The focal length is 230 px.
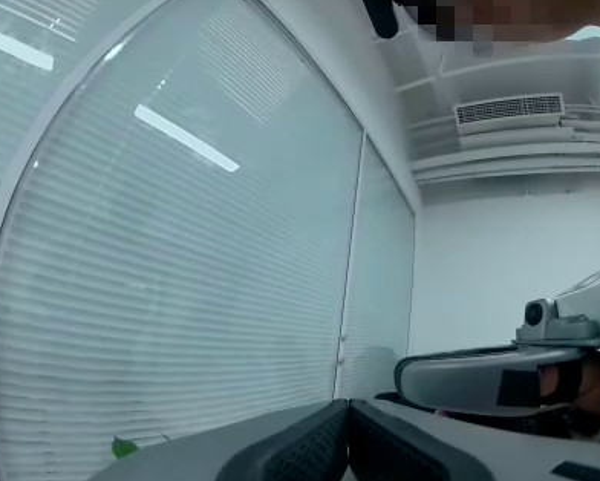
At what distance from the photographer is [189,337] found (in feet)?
1.69

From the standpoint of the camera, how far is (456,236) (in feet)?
6.02

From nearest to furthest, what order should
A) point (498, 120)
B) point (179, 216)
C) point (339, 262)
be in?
point (179, 216)
point (339, 262)
point (498, 120)

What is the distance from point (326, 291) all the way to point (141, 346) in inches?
26.37

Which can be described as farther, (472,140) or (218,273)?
(472,140)

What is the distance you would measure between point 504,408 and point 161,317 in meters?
0.59

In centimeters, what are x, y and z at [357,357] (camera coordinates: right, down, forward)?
(27.3, 57.9, 101.7)

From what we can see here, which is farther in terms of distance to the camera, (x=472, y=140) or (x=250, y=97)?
(x=472, y=140)

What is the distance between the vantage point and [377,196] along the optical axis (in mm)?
1390

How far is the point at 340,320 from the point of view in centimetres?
96.0

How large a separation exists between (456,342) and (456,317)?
0.21 metres

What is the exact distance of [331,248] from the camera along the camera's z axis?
3.190 ft

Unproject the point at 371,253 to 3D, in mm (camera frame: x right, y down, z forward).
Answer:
(392, 66, 1237)

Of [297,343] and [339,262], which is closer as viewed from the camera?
[297,343]

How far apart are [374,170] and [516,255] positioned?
1.46 metres

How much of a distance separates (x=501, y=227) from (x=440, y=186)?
0.77m

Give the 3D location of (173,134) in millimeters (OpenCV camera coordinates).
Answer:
(-317, -270, 553)

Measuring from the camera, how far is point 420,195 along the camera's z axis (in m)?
2.19

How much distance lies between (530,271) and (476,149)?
3.797 feet

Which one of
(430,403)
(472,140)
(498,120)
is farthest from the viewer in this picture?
(472,140)

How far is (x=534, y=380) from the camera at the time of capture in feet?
0.19

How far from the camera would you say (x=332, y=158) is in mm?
1062

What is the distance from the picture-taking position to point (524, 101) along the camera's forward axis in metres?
1.15
